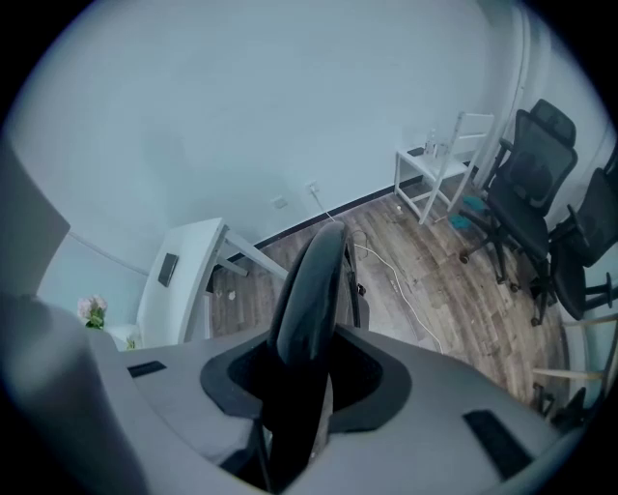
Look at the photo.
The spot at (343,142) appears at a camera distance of 76 cm.
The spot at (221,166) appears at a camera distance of 69 cm.
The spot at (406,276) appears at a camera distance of 89 cm.
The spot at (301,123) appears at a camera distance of 62 cm.
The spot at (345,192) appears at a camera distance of 110 cm.
